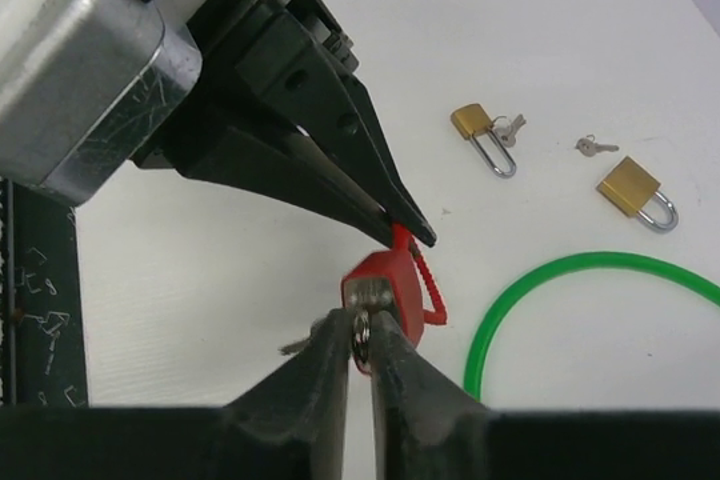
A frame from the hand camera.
the small key @ (587,146) depth value ... 47.7 cm
the lock @ (628,187) forward separation from the fingertips along the approach axis ... 25.5 cm
the lock @ (628,187) horizontal offset from tool tip ... Right by 23.0 cm
